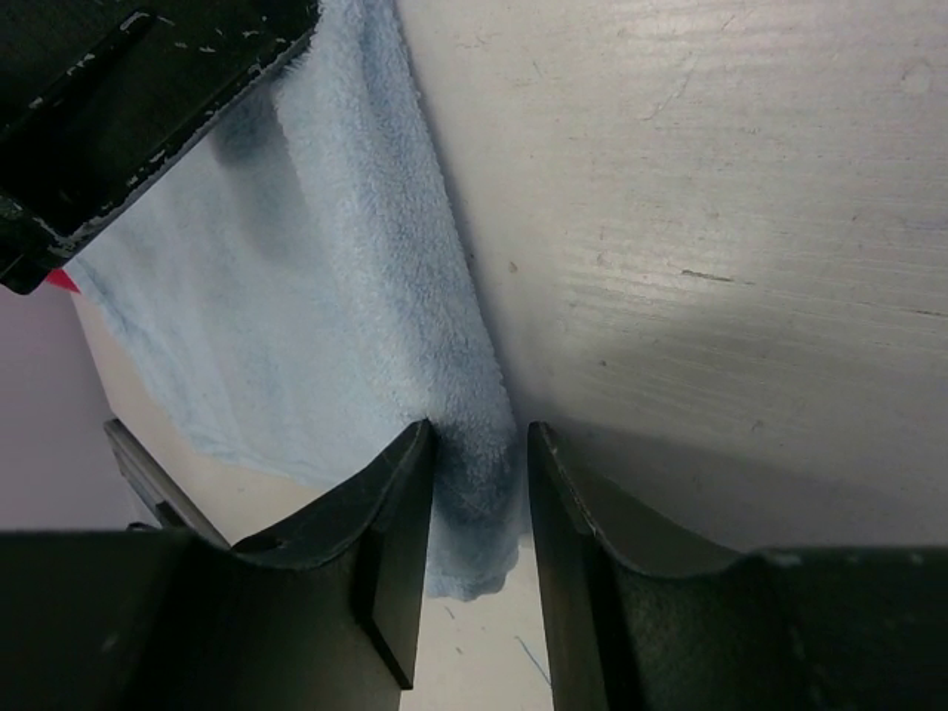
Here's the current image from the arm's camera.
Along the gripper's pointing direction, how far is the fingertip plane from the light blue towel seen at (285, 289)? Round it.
approximately 8cm
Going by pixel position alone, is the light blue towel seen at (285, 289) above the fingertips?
yes
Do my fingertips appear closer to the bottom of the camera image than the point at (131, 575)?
no
